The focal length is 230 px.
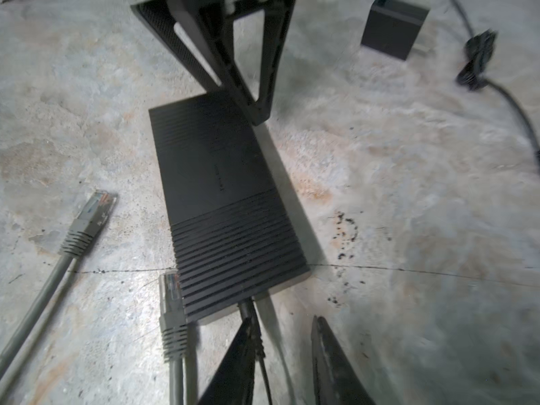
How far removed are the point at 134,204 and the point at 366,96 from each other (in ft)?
0.685

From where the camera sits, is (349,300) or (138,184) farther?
(138,184)

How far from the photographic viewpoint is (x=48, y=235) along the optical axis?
0.164m

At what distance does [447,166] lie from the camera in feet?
0.553

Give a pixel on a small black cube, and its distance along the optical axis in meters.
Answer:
(393, 28), 0.203 meters

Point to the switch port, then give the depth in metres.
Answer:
[247, 300], 0.117 metres

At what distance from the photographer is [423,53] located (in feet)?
0.726

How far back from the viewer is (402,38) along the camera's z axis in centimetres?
20.5

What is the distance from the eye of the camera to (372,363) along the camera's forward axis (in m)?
0.123

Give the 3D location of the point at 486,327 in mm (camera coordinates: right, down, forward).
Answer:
(126, 68, 125)

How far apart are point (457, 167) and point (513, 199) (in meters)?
0.042

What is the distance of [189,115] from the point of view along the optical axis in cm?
16.6

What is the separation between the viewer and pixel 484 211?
0.153 metres

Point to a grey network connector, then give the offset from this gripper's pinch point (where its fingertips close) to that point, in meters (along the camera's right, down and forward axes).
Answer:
(171, 291), offset (-0.060, -0.002, 0.038)

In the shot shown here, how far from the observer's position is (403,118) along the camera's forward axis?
0.621 ft

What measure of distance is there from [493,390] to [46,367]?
24.0 centimetres

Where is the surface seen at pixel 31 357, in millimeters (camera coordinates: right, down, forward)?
(-131, 80, 136)

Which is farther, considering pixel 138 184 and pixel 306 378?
pixel 138 184

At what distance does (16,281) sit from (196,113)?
0.150 metres

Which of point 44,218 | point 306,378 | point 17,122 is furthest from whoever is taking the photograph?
point 17,122
